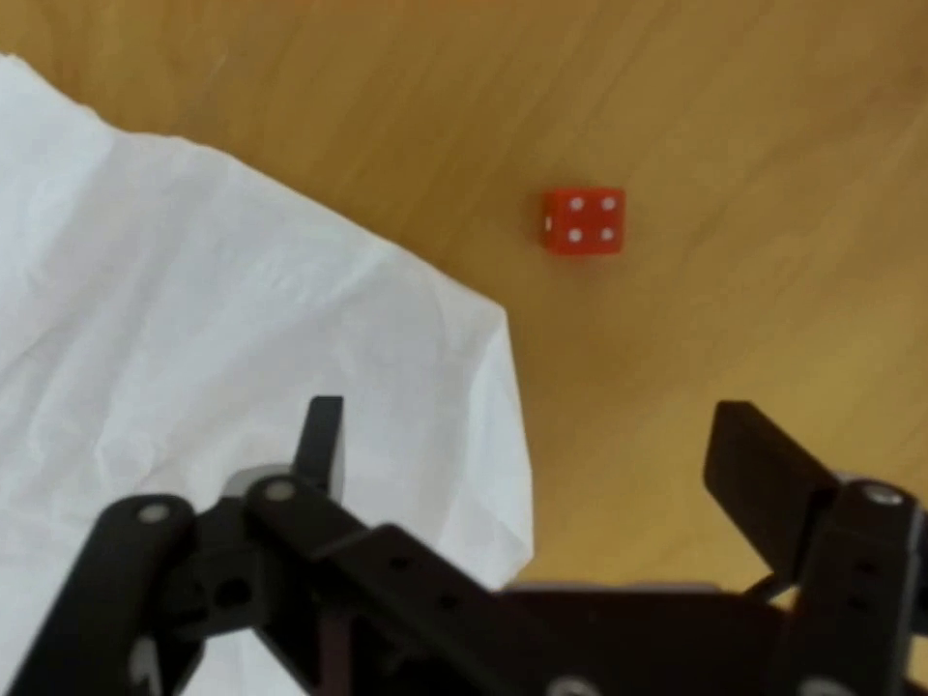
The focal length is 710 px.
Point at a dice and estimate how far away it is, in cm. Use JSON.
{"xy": [583, 222], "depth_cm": 16.5}
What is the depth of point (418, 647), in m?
0.08
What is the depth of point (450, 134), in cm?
16.9
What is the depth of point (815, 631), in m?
0.08
